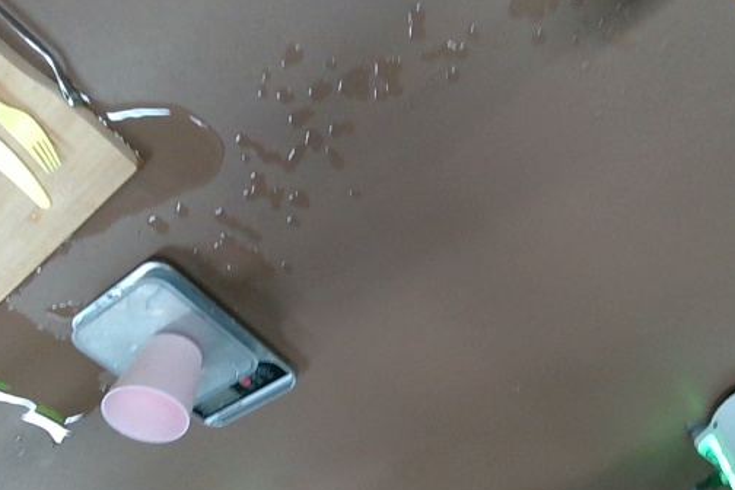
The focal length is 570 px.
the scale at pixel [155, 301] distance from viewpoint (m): 0.535
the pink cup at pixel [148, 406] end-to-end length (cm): 10.5
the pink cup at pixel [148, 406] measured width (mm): 70
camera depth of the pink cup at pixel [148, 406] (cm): 50.1
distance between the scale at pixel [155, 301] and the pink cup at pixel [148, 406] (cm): 10.0
